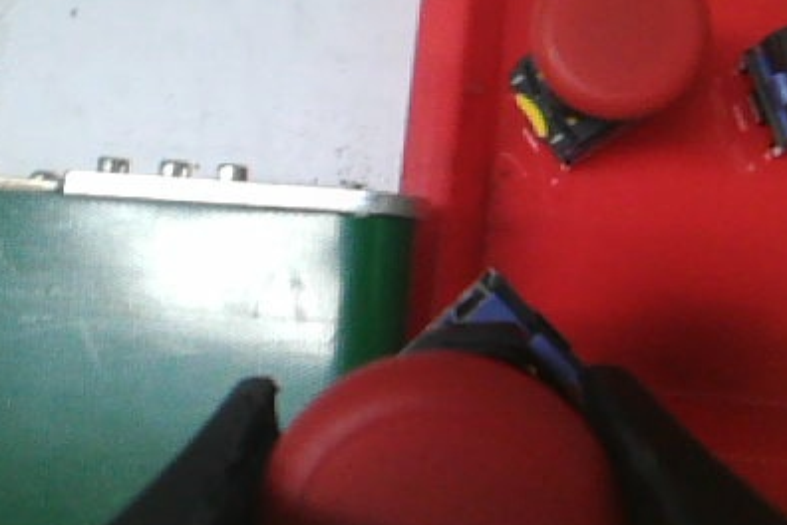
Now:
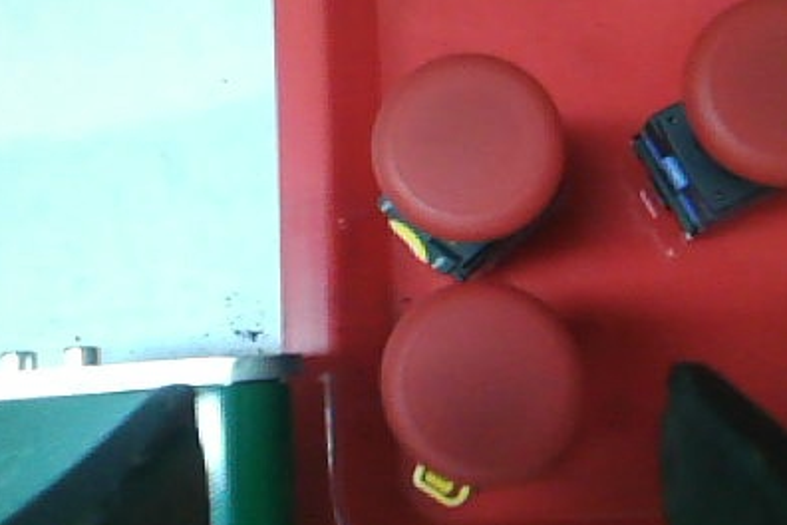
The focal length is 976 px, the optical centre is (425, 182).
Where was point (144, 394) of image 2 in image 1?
[286, 212]
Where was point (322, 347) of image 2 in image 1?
[436, 199]
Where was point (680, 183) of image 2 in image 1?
[786, 99]
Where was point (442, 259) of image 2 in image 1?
[560, 136]
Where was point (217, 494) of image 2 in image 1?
[342, 304]
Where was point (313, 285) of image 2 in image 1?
[435, 143]
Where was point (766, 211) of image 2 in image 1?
out of view
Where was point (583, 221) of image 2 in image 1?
[680, 126]
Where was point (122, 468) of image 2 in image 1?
on the gripper
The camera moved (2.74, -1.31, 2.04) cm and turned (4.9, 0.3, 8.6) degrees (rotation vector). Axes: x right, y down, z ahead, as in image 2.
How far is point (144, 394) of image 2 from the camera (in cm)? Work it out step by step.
In image 1: (286, 212)
Lens distortion: small
Without the rotation = (286, 212) rotated by (-4.9, -0.3, -8.6) degrees = (292, 317)
Disparity in x = 292 - 144 = 148 px
Pixels from centre = 292 - 425 = -133 px
Depth = (focal length * move right - pixels from centre * move ahead) / disparity = (976 * 2.74 - (-133) * 2.04) / 148 = (2674.24 - (-271.32)) / 148 = 2945.56 / 148 = 19.9 cm
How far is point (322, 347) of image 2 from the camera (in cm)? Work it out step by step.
In image 1: (436, 199)
Lens distortion: small
Without the rotation = (436, 199) rotated by (-4.9, -0.3, -8.6) degrees = (440, 281)
Disparity in x = 440 - 322 = 118 px
Pixels from centre = 440 - 425 = 15 px
Depth = (focal length * move right - pixels from centre * move ahead) / disparity = (976 * 2.74 - 15 * 2.04) / 118 = (2674.24 - 30.6) / 118 = 2643.64 / 118 = 22.4 cm
